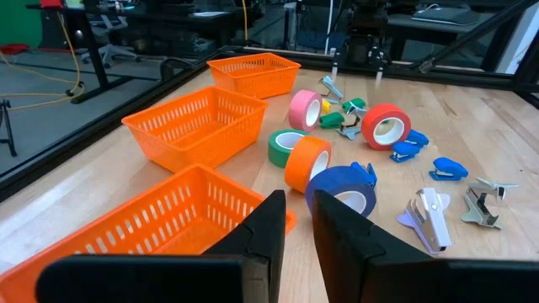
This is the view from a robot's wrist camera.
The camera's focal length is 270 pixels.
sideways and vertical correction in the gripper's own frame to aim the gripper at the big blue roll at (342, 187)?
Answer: In the gripper's own frame, pointing the fingers straight at the big blue roll at (342, 187) calls for a shift of 5.0 centimeters to the right and 5.1 centimeters down.
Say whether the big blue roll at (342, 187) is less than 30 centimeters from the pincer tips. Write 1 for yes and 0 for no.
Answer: 1
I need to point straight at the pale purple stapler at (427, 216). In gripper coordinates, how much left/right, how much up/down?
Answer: Aligning the claw with the pale purple stapler at (427, 216) in the tool frame takes 13.1 centimeters to the right and 8.2 centimeters down.
